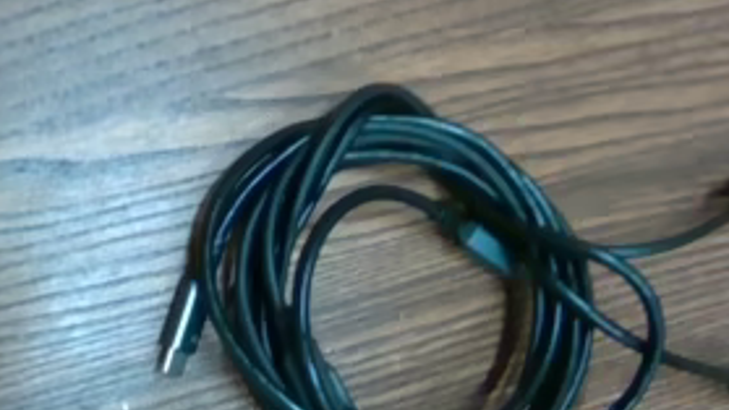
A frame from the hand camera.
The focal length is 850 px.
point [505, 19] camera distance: 318 millimetres.
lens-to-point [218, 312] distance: 242 millimetres.
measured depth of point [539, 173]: 315 millimetres.
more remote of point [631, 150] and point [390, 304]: Point [631, 150].
